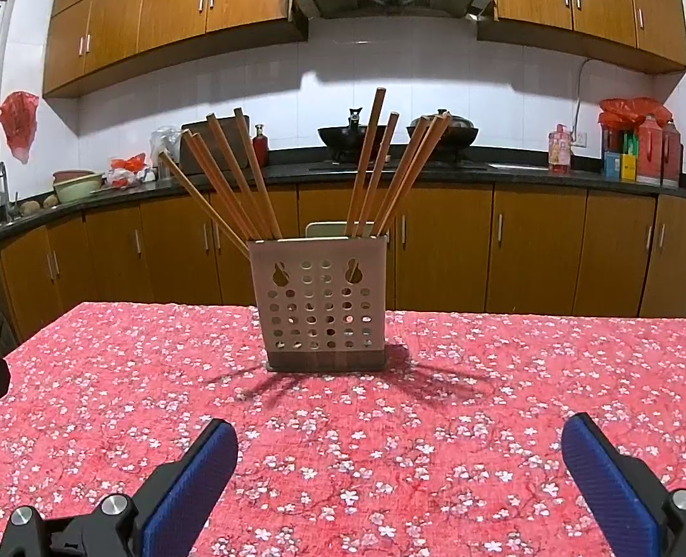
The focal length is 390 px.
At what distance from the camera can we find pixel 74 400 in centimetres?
34.9

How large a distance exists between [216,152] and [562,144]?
1.83 metres

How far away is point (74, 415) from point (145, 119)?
2245 mm

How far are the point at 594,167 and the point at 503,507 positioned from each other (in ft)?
7.13

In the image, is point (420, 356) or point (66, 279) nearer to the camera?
point (420, 356)

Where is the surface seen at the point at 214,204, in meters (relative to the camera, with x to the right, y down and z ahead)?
(-0.545, -0.314, 1.563)

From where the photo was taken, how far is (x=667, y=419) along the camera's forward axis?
0.26 m

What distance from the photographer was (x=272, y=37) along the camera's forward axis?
1.70 meters

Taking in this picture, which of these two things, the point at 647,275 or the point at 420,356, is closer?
the point at 420,356

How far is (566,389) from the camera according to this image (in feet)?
1.10

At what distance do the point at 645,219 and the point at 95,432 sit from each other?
75.73 inches

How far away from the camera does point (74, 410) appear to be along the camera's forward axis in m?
0.34

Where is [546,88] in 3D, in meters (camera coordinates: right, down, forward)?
(1.047, -1.054, 1.721)

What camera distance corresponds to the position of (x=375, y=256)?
0.36m

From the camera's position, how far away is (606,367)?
0.36m

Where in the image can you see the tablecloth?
(592, 403)

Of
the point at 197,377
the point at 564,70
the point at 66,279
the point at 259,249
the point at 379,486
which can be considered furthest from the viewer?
the point at 564,70

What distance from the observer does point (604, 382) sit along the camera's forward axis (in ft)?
1.11
